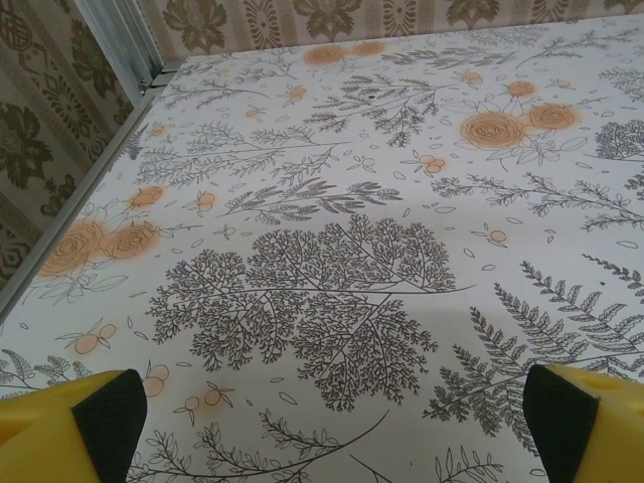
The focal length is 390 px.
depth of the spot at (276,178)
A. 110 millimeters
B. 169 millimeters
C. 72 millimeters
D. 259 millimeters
D

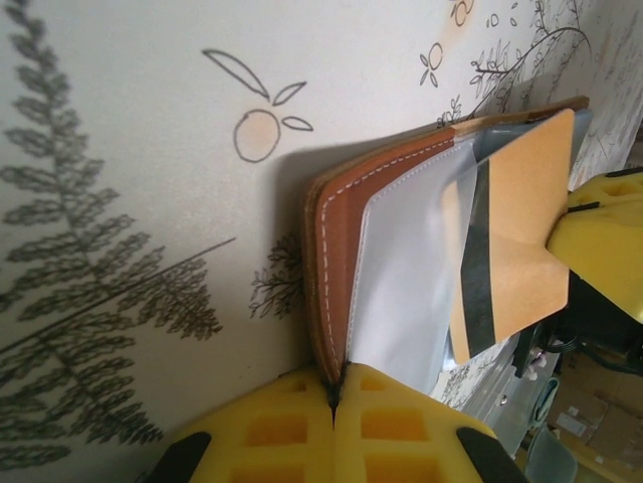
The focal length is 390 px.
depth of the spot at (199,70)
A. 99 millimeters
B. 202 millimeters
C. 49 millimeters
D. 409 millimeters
C

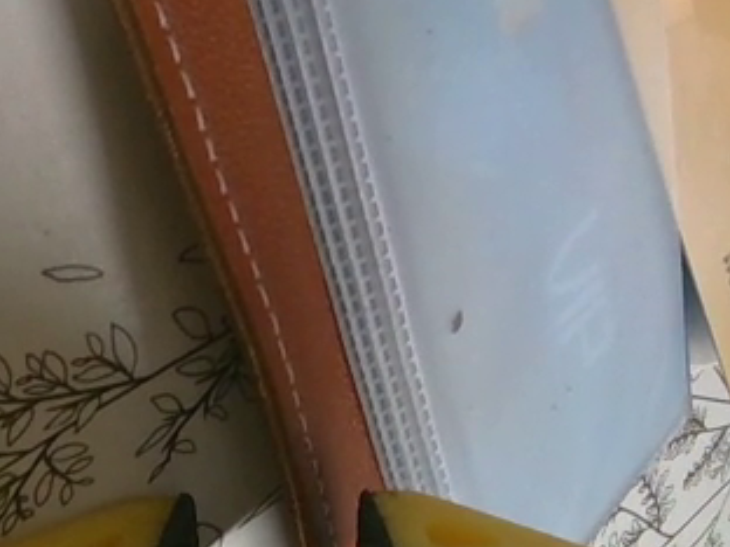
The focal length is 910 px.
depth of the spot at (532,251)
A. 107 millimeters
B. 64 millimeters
A

